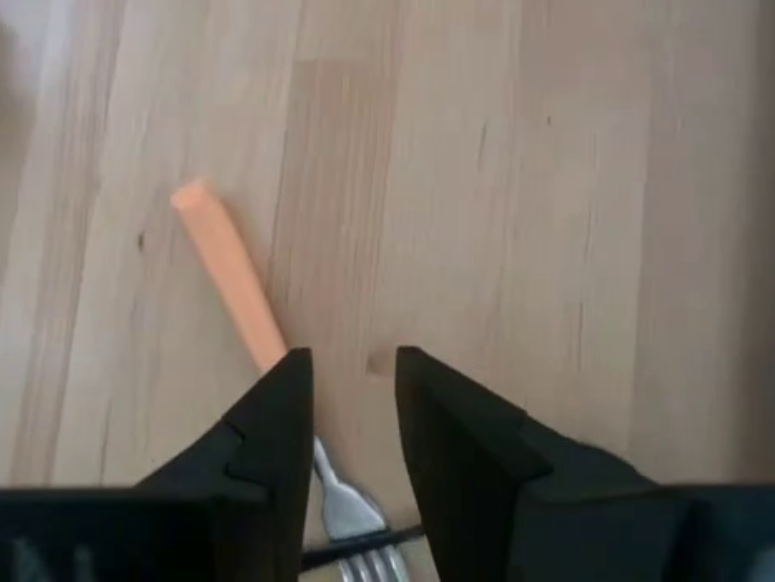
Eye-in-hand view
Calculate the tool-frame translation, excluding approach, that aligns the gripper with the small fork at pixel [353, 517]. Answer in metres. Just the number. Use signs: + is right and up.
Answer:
[0.005, -0.102]
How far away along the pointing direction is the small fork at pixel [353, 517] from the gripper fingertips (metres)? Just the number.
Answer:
0.066
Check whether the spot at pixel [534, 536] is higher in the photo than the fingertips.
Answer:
no
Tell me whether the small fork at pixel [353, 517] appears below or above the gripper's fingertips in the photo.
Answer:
below
